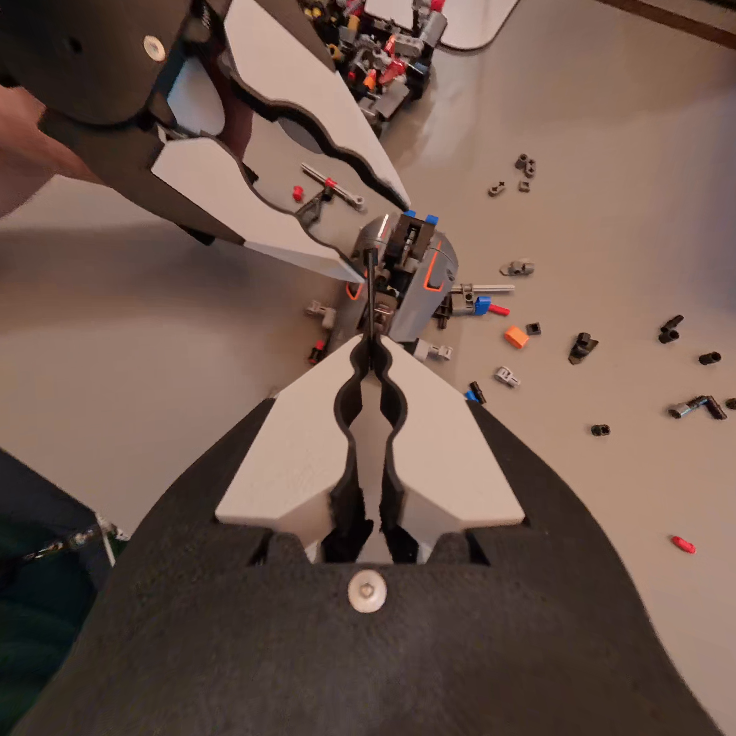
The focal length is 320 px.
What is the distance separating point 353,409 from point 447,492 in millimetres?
45

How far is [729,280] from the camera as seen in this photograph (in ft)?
0.764

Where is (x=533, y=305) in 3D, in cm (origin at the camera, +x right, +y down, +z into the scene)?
(12.0, -4.5, 23.1)

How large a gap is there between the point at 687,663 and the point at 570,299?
8.79 inches

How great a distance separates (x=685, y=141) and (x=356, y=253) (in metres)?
0.295

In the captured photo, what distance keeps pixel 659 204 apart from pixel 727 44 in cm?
19.5

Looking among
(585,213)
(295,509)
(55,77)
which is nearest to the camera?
(295,509)

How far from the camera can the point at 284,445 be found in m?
0.079

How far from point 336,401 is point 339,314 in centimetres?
13.2

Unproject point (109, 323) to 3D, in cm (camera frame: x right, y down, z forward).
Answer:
(-18.4, -3.2, 23.2)

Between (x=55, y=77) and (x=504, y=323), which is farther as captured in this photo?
(x=504, y=323)

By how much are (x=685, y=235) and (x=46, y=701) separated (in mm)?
375

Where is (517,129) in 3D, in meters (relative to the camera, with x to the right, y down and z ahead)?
(0.125, -0.200, 0.269)

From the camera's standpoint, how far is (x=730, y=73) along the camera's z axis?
28.0cm

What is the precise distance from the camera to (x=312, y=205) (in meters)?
0.249

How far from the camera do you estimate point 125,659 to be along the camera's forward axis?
0.140 ft

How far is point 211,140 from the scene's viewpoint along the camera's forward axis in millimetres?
130

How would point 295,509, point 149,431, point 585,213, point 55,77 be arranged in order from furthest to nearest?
point 585,213
point 149,431
point 55,77
point 295,509

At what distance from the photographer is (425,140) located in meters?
0.268

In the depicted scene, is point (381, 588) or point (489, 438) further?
point (489, 438)

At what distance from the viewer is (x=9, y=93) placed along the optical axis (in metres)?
0.129

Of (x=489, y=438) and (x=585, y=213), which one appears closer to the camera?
(x=489, y=438)

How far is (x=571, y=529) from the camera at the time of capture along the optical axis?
0.062 metres
